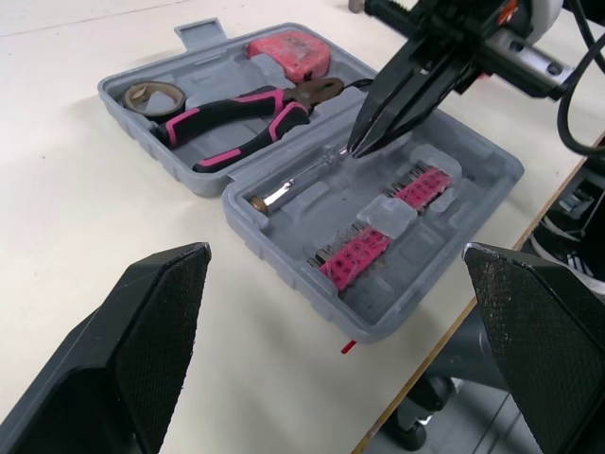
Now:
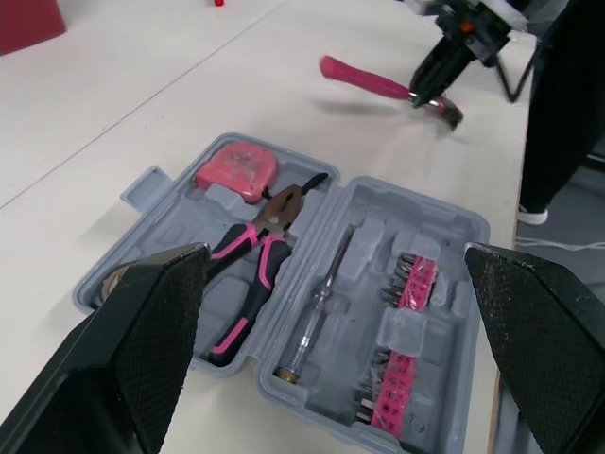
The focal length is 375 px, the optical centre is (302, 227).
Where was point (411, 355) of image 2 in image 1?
[386, 234]
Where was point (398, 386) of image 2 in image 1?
[360, 252]
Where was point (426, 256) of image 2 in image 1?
[443, 170]
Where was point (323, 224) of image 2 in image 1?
[350, 113]
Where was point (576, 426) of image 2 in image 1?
on the gripper
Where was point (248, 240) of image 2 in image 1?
[272, 99]
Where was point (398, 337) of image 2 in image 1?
[381, 219]
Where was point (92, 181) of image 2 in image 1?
[160, 27]
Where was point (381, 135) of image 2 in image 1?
hidden
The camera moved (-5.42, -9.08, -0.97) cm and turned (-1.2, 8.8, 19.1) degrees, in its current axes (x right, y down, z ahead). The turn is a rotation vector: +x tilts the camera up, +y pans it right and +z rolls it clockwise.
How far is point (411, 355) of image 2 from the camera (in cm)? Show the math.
Same point in image 1: (386, 234)
Lens distortion: small
Corrected for the turn = (386, 234) rotated by (1.2, -8.8, -19.1) degrees = (325, 208)
Parallax in y = 208 - 355 = -147 px
Pixels from centre = 208 - 227 = -19 px
Depth = (focal length * move down - pixels from centre * move ahead) / parallax = (375 * (-9.08) - (-19) * (-0.97)) / (-147) = (-3405 - 18.43) / (-147) = -3423.43 / (-147) = 23.3 cm
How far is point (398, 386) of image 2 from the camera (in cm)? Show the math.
Same point in image 1: (360, 252)
Lens distortion: small
Corrected for the turn = (360, 252) rotated by (1.2, -8.8, -19.1) degrees = (307, 233)
Parallax in y = 233 - 386 = -153 px
Pixels from centre = 233 - 227 = 6 px
Depth = (focal length * move down - pixels from centre * move ahead) / parallax = (375 * (-9.08) - 6 * (-0.97)) / (-153) = (-3405 - (-5.82)) / (-153) = -3399.18 / (-153) = 22.2 cm
